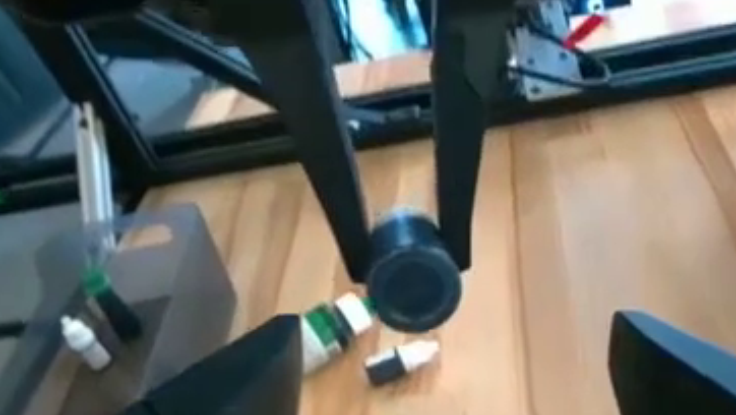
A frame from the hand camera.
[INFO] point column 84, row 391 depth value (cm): 49.6
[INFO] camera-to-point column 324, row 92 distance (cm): 14.0
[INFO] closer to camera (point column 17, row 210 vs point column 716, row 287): point column 716, row 287
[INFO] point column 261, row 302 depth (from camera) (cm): 51.7
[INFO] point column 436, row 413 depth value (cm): 39.2
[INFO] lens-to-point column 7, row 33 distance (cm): 307.0
